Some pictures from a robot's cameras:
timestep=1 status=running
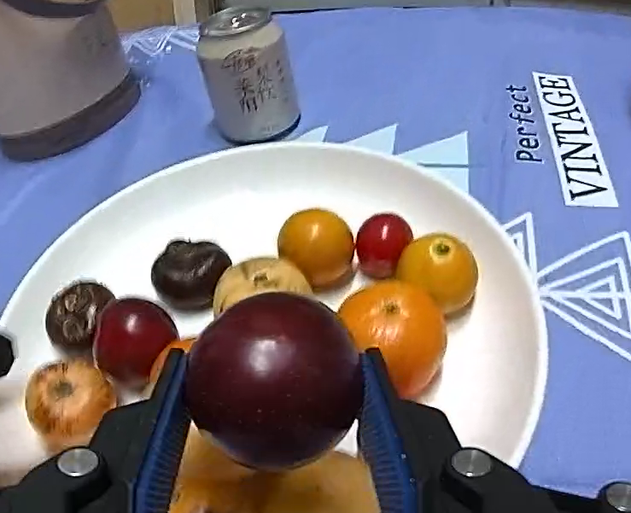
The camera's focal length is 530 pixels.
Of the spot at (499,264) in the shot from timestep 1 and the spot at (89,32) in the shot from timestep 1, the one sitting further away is the spot at (89,32) in the shot from timestep 1.
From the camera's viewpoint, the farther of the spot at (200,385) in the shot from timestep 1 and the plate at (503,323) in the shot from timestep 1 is the plate at (503,323) in the shot from timestep 1.
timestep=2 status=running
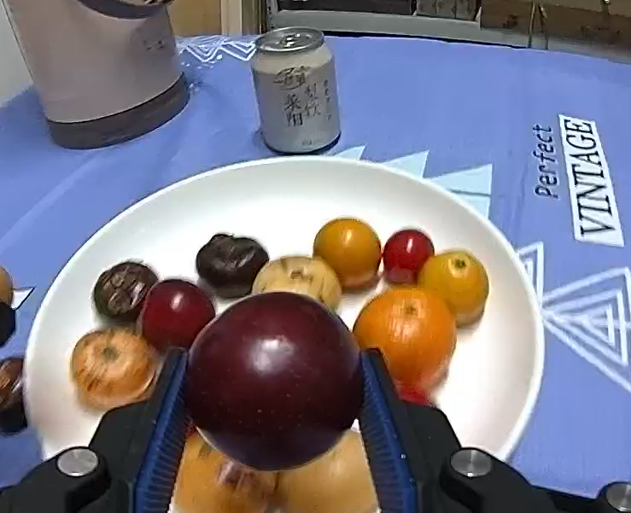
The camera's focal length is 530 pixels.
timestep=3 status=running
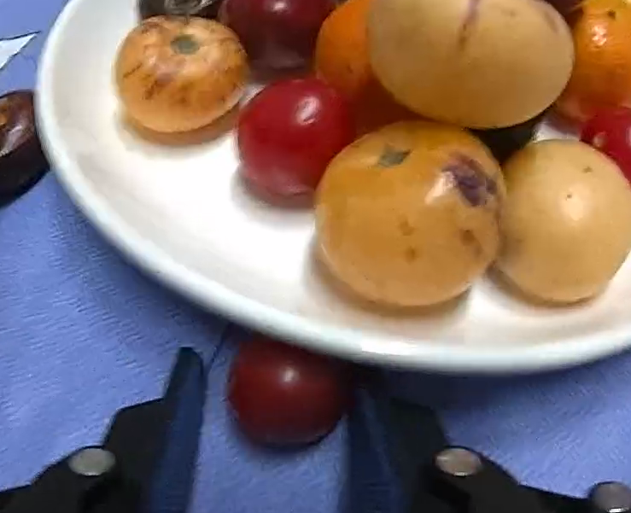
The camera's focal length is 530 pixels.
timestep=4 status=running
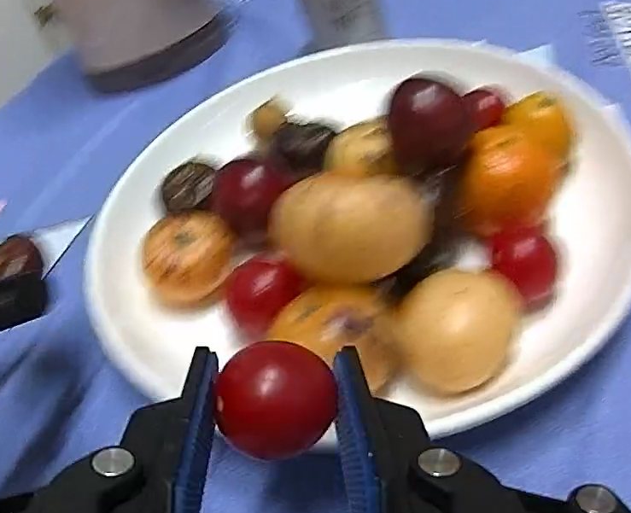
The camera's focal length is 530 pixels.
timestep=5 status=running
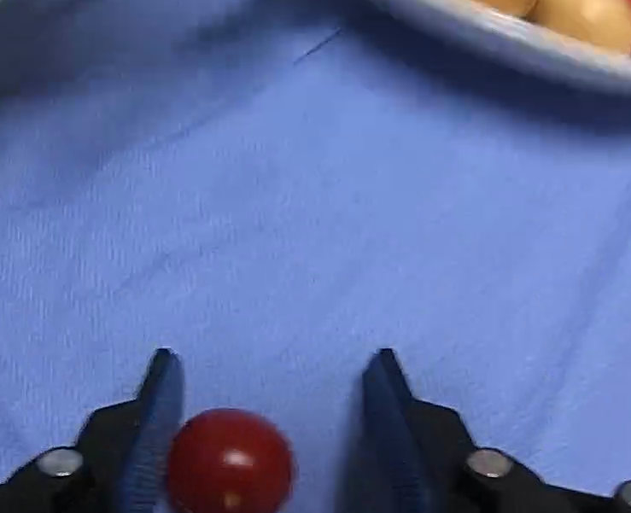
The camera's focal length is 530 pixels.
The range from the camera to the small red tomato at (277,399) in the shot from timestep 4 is 11 cm.
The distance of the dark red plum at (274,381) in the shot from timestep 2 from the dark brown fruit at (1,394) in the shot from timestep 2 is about 21 cm.
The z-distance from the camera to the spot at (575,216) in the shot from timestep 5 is 16 cm.
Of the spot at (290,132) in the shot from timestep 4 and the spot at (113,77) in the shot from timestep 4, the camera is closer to the spot at (290,132) in the shot from timestep 4.
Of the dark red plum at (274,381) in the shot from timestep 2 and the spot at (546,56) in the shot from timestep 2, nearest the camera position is the dark red plum at (274,381) in the shot from timestep 2.
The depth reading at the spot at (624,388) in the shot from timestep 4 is 16 cm.
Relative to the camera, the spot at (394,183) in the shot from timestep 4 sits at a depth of 16 cm.
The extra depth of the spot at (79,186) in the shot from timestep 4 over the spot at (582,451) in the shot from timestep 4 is 20 cm.
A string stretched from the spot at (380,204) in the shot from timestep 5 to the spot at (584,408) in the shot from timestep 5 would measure 8 cm.
